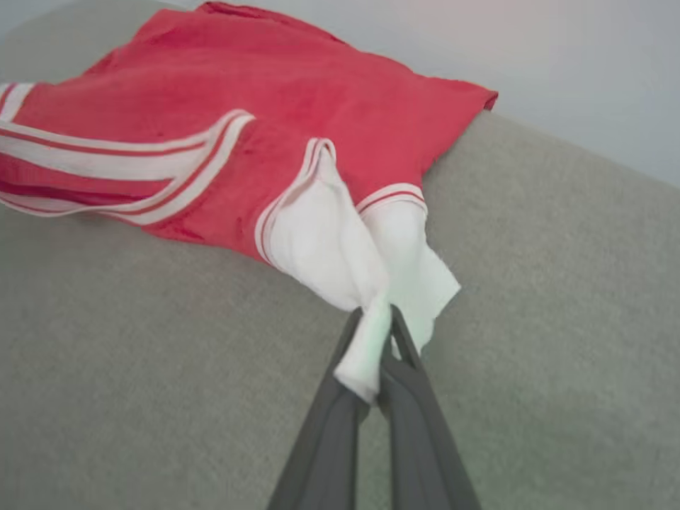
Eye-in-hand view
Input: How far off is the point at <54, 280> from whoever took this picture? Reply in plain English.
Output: The point at <54, 280> is at a depth of 23.8 centimeters.
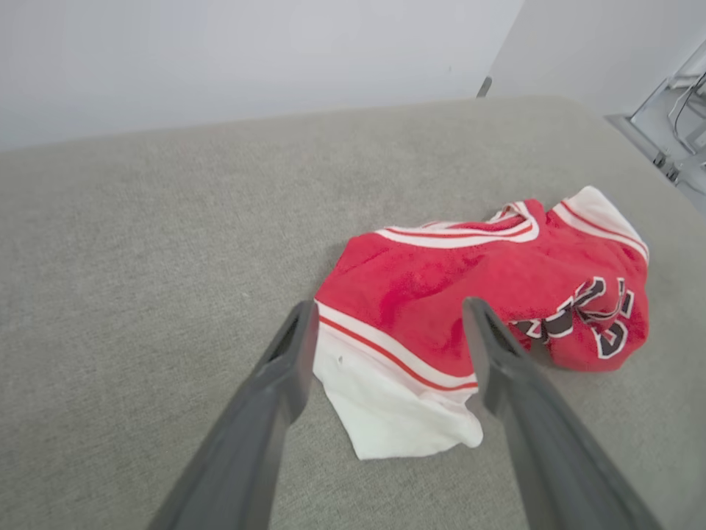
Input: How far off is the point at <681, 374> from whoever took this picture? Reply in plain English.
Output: The point at <681, 374> is at a depth of 29.0 centimeters.
